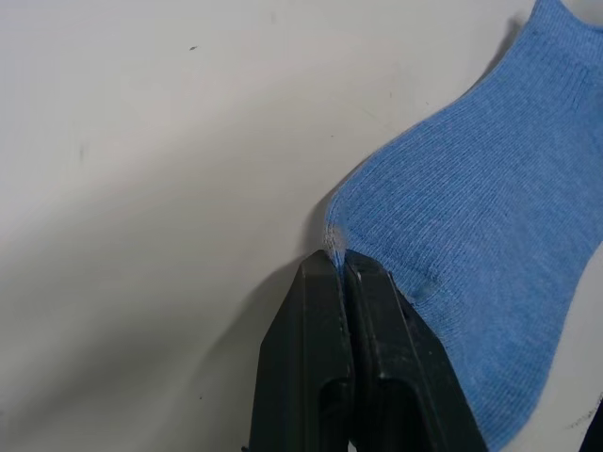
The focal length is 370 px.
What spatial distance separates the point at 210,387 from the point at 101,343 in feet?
0.089

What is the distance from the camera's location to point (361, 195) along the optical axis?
0.339 ft

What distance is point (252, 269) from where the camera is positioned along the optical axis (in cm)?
9.9

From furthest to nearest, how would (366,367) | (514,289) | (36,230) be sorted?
1. (514,289)
2. (36,230)
3. (366,367)

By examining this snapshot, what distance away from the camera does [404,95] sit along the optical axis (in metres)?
0.130

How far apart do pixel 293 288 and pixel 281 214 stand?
32mm

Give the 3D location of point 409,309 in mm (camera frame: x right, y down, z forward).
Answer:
(21, 16, 71)

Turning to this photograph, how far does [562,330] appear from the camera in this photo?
0.360ft

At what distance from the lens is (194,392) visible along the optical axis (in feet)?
0.285

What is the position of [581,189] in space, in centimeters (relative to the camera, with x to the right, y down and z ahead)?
(9.9, -1.2, 13.0)

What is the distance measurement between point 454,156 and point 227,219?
0.073 m

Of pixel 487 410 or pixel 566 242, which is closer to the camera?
pixel 487 410

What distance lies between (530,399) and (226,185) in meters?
0.099

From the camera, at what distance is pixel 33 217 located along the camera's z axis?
0.288 feet

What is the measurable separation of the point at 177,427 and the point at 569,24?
0.635 feet

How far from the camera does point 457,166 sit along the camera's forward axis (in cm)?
11.6

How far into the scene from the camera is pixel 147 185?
9.8 centimetres

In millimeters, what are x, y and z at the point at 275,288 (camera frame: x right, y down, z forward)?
(-7, 17, 99)

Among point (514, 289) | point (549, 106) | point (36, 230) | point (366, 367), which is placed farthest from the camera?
point (549, 106)

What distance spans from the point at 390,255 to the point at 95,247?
0.074 metres

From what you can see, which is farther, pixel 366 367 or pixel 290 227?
pixel 290 227

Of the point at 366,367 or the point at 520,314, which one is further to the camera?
the point at 520,314

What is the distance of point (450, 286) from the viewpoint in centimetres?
9.8
